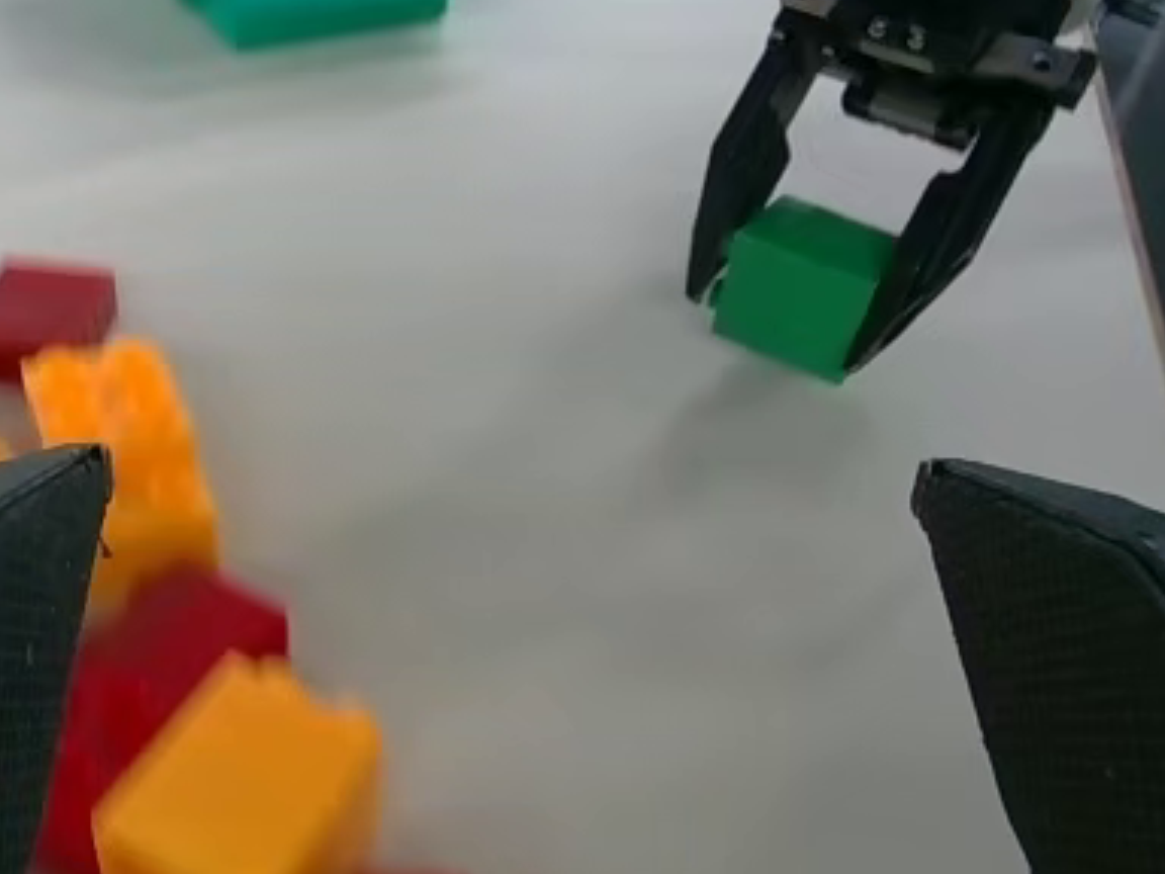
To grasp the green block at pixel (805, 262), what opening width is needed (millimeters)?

39 mm

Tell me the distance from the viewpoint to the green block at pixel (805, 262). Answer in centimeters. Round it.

32 cm

